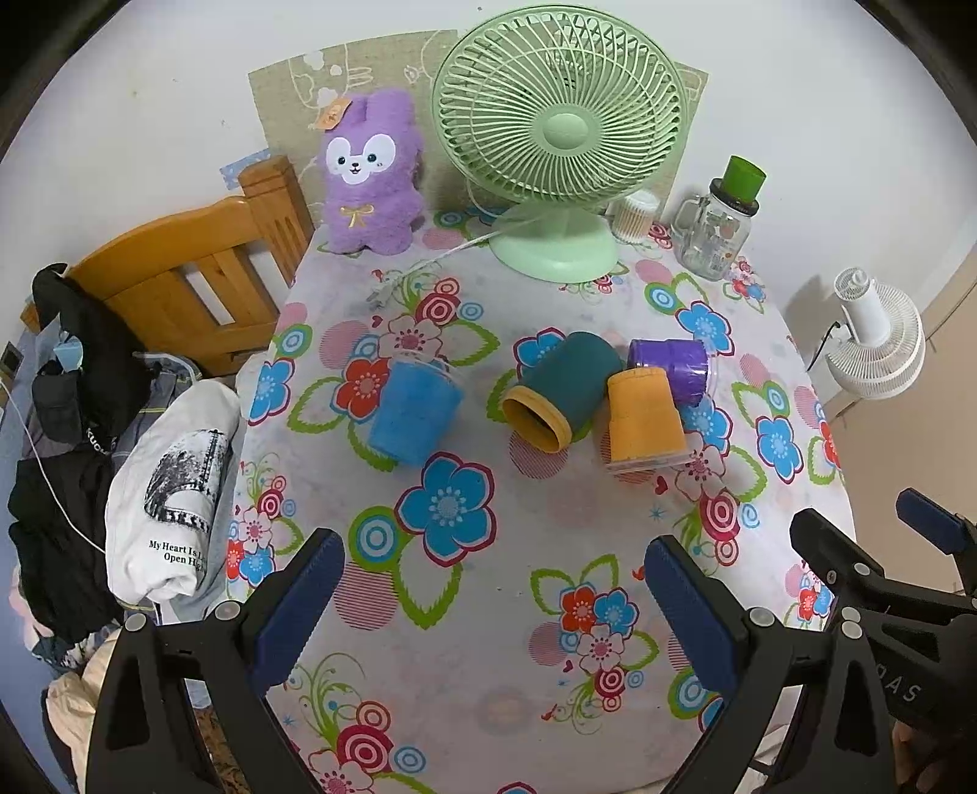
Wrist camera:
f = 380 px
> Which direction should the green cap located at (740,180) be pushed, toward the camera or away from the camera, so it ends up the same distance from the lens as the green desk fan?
Toward the camera
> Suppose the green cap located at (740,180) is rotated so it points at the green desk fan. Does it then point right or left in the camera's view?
Left
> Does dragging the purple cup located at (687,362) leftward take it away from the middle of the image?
No
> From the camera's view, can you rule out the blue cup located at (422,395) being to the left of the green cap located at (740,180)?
No
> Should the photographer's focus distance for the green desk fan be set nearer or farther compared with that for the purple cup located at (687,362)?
Nearer
